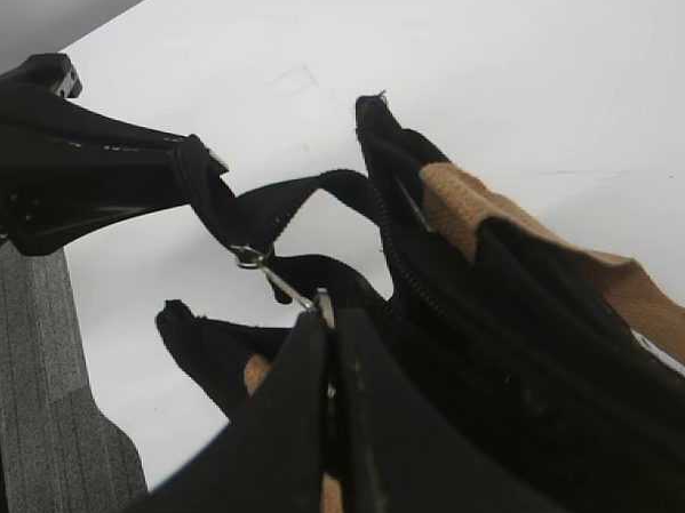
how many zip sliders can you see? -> There is one zip slider visible.
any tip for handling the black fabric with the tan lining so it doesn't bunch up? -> Keep the fabric taut
how far away is point (310, 344) from the camera in this shot
(Unit: cm) -> 10.2
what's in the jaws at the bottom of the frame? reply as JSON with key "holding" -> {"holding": "metal zip pull tab"}
How far away from the viewer does the grey textured block located at (41, 387) sit in cm? -> 134.4
